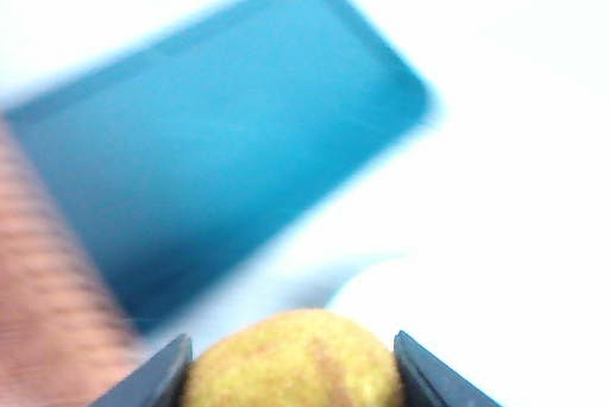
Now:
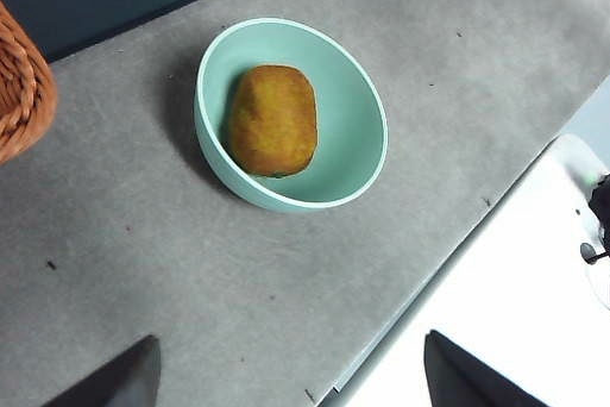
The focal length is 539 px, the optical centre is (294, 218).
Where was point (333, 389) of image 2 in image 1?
out of view
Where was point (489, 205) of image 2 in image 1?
out of view
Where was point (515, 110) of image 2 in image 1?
out of view
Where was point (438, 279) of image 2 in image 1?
out of view
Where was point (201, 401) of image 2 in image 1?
out of view
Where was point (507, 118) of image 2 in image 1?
out of view
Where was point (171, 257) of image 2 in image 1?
out of view
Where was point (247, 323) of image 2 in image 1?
out of view
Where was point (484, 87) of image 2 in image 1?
out of view
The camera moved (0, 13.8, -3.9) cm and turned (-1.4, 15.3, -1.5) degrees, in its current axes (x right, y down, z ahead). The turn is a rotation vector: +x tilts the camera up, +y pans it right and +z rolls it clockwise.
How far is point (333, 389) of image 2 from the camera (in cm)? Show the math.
In image 1: out of view, so can't triangulate
Depth by eye ≈ 32.6 cm
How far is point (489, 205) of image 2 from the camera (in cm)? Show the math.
In image 1: out of view, so can't triangulate
Depth by eye ≈ 43.1 cm
